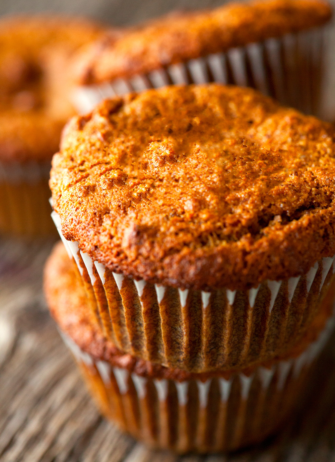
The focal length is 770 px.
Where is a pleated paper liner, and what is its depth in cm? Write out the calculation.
Location: (241, 69)
Endpoints: (75, 91), (322, 64)
Span in pixels = √((322 - 75)² + (91 - 64)²) = 248 px
Physical span ≈ 6.8 cm
Distance from the camera = focal length × physical span / span in pixels = 770 × 6.8 / 248 = 21.1 cm
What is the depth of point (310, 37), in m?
0.212
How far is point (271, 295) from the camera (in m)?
0.150
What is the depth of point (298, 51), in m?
0.212
